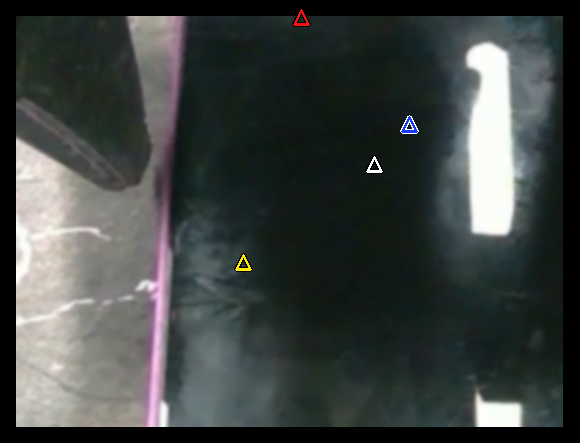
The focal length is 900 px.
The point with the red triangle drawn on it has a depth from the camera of 17 centimeters.
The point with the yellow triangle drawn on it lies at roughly 16 centimeters from the camera.
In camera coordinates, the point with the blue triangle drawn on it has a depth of 16 centimeters.
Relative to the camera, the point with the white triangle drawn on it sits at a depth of 16 centimeters.
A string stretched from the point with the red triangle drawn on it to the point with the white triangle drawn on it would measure 3 centimeters.
